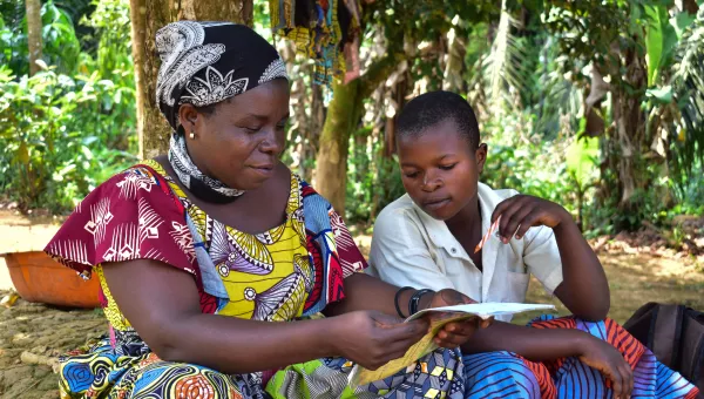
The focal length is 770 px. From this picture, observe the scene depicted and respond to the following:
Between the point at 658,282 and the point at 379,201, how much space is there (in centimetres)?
327

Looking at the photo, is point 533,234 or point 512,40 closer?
point 533,234

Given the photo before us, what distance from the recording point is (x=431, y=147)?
7.83ft

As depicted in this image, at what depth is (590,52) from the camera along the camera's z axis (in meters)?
4.79

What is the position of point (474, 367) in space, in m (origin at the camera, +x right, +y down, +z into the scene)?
(0.33, 0.45, 2.06)

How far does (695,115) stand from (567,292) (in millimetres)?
5549

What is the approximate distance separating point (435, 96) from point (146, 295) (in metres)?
1.21

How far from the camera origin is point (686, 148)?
288 inches

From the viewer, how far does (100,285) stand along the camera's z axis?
6.49ft

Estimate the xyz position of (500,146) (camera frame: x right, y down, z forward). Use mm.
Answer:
(1727, -621, 8961)

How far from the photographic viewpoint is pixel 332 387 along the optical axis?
2025 mm

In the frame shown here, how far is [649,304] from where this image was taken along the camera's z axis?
107 inches

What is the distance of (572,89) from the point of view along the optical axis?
34.1 feet

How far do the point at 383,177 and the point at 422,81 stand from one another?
1.38 meters

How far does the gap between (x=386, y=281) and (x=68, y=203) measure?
6467 mm

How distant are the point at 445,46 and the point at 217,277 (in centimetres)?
606

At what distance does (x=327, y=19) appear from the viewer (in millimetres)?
4051

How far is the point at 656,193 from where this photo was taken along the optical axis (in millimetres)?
7629

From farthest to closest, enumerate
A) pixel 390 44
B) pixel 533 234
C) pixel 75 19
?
1. pixel 75 19
2. pixel 390 44
3. pixel 533 234

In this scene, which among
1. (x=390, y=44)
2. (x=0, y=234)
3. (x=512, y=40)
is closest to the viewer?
(x=390, y=44)

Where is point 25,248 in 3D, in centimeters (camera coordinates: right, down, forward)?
(-256, 38, 603)

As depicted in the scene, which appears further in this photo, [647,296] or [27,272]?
[647,296]

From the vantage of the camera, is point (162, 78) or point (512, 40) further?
point (512, 40)
